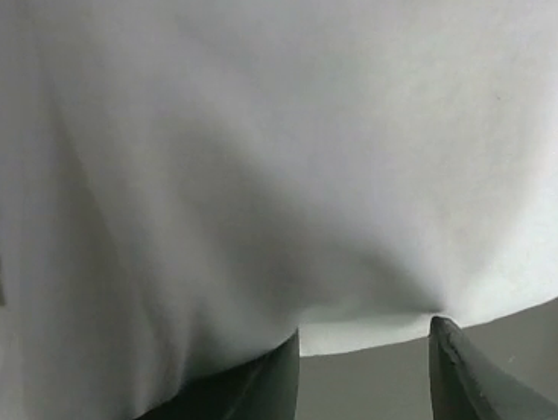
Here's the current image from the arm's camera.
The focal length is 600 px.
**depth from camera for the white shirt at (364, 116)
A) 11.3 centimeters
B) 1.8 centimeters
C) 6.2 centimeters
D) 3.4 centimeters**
A

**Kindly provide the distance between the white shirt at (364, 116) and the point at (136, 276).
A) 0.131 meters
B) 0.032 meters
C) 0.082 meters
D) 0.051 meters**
D

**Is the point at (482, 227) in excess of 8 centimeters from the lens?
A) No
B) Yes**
B

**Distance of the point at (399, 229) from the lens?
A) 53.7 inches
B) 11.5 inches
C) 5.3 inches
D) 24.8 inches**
C

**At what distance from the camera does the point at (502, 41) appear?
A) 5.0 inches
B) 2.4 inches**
A

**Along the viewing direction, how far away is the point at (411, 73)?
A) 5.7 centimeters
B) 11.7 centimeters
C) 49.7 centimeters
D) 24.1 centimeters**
B

